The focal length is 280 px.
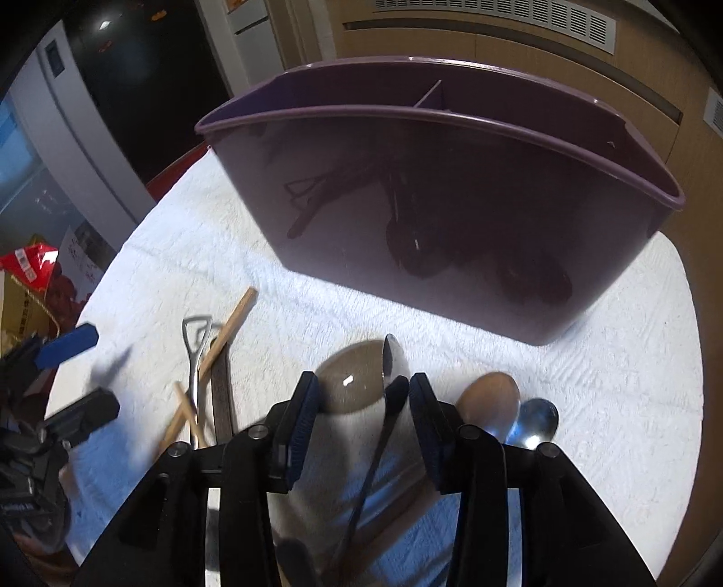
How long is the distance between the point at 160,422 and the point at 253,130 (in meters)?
0.159

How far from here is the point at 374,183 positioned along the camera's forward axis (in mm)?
79

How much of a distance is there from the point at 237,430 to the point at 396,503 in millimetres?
81

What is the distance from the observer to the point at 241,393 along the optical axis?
0.127 meters

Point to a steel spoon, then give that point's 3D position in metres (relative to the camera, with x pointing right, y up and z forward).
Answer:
(535, 417), at (0.073, -0.047, 0.095)

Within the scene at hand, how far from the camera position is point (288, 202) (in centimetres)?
10.5

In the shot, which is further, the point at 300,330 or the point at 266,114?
the point at 300,330

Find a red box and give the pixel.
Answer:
(32, 270)

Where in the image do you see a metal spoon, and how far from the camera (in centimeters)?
(393, 361), 12.0 centimeters

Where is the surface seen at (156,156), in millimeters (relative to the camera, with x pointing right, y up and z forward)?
(-1562, 1139, 1439)

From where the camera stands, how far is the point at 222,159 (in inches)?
3.73

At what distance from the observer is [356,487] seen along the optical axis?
9.9 cm

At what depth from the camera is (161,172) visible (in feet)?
5.101

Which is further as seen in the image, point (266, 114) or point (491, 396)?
point (491, 396)

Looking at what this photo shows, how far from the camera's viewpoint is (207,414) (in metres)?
0.122

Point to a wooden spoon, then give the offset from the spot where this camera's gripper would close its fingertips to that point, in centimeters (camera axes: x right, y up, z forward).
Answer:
(488, 398), offset (4.8, 0.1, -3.3)

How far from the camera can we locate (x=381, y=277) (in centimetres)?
12.6

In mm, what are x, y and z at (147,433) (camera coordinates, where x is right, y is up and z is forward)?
(-131, -77, 118)

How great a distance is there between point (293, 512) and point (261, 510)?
0.205 feet

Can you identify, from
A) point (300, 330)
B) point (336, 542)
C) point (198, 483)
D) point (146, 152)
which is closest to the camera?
point (198, 483)

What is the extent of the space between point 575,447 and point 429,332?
0.315 feet
